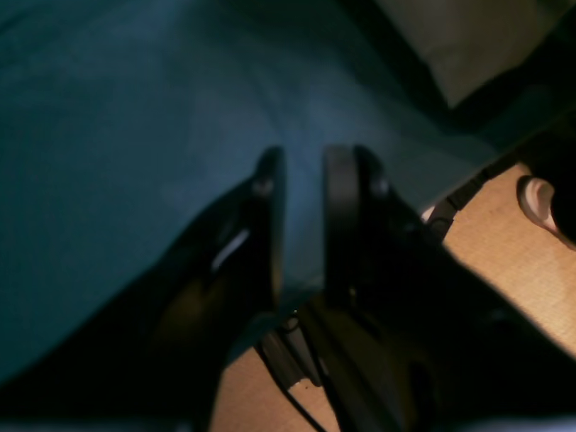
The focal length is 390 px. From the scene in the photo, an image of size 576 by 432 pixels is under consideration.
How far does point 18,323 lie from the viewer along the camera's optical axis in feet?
0.62

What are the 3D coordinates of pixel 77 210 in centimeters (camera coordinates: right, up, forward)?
(-9.8, 0.3, 18.8)

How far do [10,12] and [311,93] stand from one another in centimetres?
14.4

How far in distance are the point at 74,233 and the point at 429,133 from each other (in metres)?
0.18

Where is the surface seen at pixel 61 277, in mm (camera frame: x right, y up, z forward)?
(-105, -29, 188)

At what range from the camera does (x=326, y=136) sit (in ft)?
0.65

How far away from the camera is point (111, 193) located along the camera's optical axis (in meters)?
0.19

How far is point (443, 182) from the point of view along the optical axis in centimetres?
20.2

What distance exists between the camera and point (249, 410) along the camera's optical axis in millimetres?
961

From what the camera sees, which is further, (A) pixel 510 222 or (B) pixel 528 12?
(A) pixel 510 222

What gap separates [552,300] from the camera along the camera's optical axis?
991mm

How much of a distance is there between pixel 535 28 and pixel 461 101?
0.05m

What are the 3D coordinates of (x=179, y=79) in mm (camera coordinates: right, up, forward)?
(-52, 67, 190)

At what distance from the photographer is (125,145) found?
0.19m

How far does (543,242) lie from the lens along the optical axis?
98.4 centimetres

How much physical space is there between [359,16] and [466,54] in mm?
59

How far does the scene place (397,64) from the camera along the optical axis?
0.650 ft

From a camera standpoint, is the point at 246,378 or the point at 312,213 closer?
the point at 312,213

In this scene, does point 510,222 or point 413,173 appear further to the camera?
point 510,222

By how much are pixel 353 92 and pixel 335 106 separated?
0.01 metres

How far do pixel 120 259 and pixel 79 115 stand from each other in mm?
71
